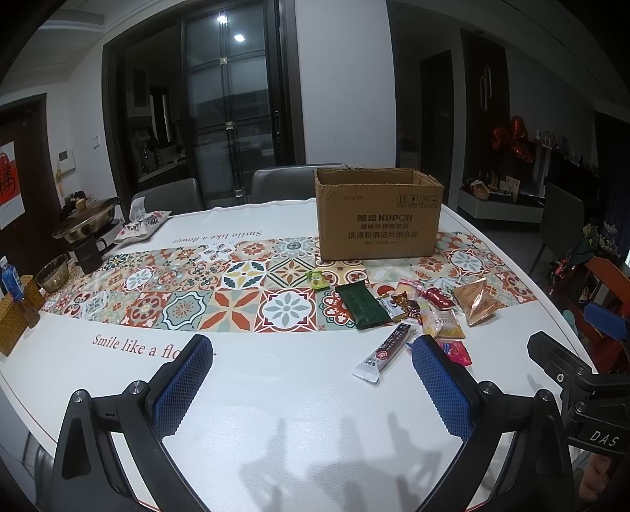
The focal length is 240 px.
closer: the surface at (175, 237) or the surface at (264, 74):
The surface at (175, 237)
nearer the camera, the surface at (285, 162) or the surface at (383, 376):
The surface at (383, 376)
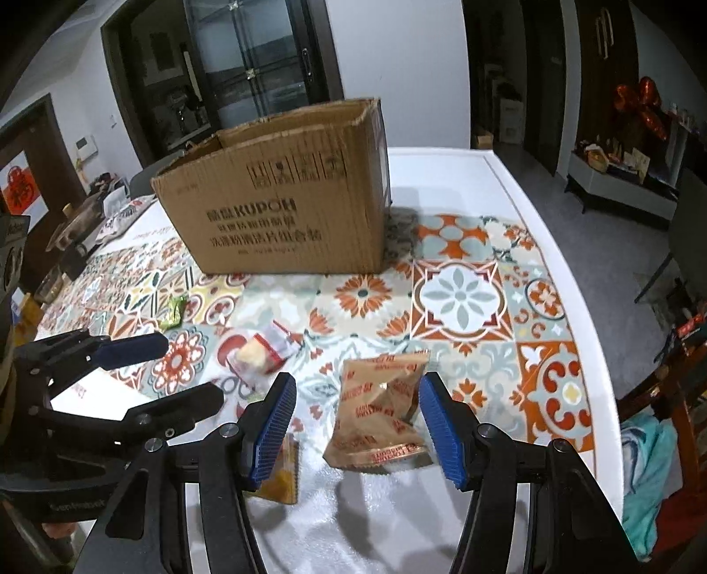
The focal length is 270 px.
closer: the surface at (411, 465) or the surface at (266, 219):
The surface at (411, 465)
nearer the camera, the surface at (534, 334) or the surface at (401, 266):
The surface at (534, 334)
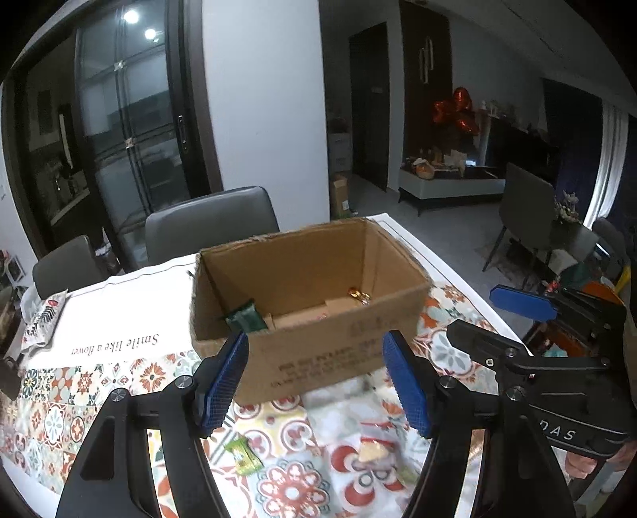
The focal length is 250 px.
closer: the surface at (452, 235) or the surface at (196, 201):
The surface at (196, 201)
nearer the camera, the surface at (127, 262) or the surface at (210, 397):
The surface at (210, 397)
